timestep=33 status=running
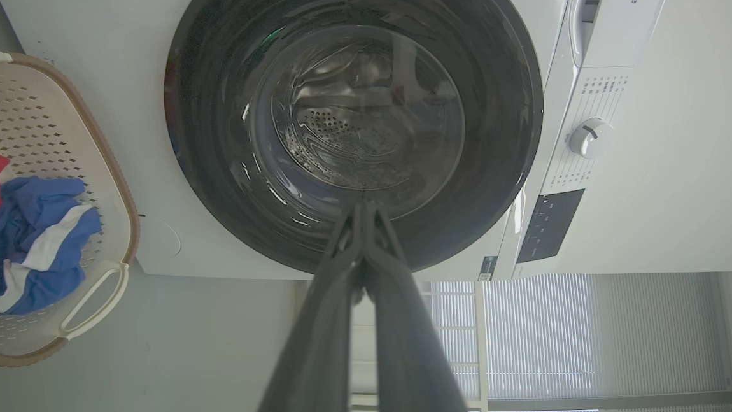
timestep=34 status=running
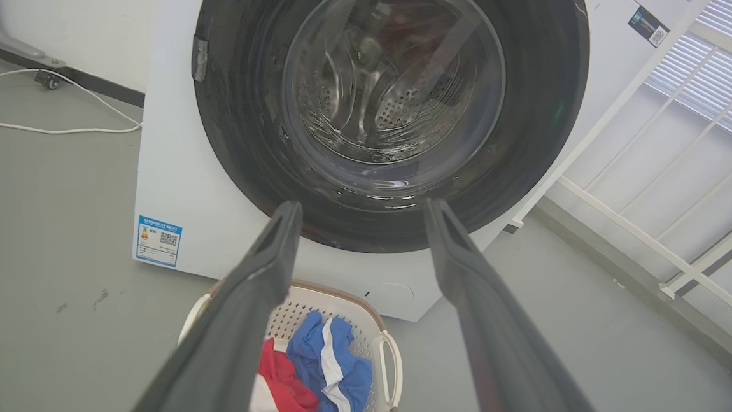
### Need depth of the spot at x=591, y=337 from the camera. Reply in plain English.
It's 1056 mm away.

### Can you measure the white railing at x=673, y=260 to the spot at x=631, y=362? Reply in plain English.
Close to 895 mm.

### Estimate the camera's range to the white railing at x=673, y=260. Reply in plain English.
That's 1543 mm.

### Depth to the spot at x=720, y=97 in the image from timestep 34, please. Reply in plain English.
1287 mm from the camera.

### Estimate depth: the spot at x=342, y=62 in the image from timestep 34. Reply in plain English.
Maybe 421 mm.

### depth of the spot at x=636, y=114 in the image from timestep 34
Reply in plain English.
It's roughly 1490 mm from the lens.

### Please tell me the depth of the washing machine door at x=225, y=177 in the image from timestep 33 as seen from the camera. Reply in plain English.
Roughly 458 mm from the viewpoint.

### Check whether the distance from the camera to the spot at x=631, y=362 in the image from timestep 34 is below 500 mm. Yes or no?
no

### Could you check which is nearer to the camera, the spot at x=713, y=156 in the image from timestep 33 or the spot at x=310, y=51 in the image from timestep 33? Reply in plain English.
The spot at x=310, y=51 in the image from timestep 33 is nearer the lens.

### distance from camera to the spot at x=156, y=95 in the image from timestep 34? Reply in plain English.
400 mm or so.

